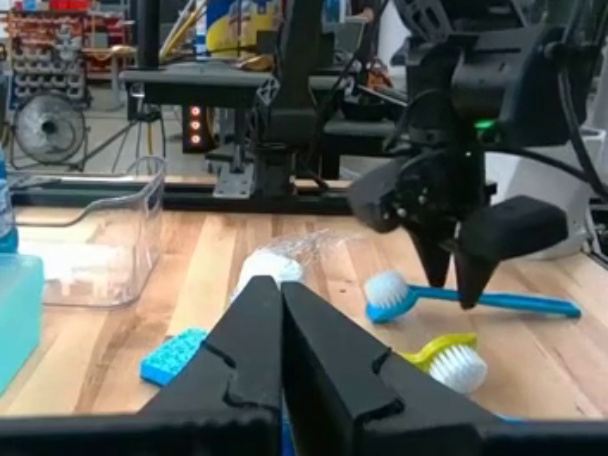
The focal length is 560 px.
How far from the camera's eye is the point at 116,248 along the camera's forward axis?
1.722 feet

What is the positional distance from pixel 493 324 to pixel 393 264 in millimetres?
150

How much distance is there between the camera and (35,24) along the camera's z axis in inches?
142.27

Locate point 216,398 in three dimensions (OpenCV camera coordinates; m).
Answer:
(-0.010, 0.019, 0.062)

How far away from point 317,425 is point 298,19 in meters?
0.643

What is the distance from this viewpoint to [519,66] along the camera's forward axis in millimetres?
370

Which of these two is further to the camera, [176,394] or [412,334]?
[412,334]

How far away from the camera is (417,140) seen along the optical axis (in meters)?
0.443

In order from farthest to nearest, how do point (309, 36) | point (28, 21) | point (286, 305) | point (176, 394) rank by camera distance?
point (28, 21) > point (309, 36) > point (286, 305) > point (176, 394)

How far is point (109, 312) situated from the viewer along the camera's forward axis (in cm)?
51.9

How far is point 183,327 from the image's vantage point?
1.659 ft

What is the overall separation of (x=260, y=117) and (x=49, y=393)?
449mm

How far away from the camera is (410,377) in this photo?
0.071 m

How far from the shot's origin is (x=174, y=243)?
0.678 m

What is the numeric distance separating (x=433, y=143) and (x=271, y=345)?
384mm

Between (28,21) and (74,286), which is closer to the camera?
(74,286)

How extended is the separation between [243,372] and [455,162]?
39.8 cm

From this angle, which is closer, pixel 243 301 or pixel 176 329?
pixel 243 301

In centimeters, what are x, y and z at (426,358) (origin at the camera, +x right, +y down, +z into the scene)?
(8.5, 9.2, 41.3)

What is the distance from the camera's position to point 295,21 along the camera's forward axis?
65.9 cm

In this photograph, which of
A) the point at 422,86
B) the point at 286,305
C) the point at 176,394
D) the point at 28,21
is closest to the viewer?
the point at 176,394

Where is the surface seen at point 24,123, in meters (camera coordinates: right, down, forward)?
(-1.833, -0.690, 3.441)

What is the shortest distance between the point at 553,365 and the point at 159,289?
1.200 feet
